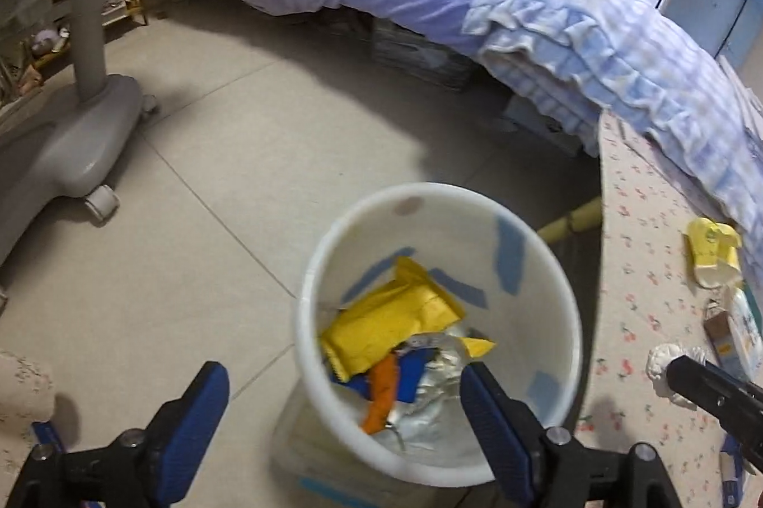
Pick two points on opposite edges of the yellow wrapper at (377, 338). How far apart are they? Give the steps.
Physical span ≈ 11.8 cm
Edges: (338, 377), (435, 283)
Apparent span = √((435 - 338)² + (377 - 283)²) = 135 px
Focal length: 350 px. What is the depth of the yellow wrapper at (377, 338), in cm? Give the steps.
Depth = focal length · physical span / apparent span = 350 · 11.8 / 135 = 30.6 cm
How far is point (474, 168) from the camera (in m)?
0.669
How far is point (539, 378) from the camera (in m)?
0.207
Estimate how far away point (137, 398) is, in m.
0.412
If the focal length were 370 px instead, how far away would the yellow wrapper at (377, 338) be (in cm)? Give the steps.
Depth = focal length · physical span / apparent span = 370 · 11.8 / 135 = 32.3 cm
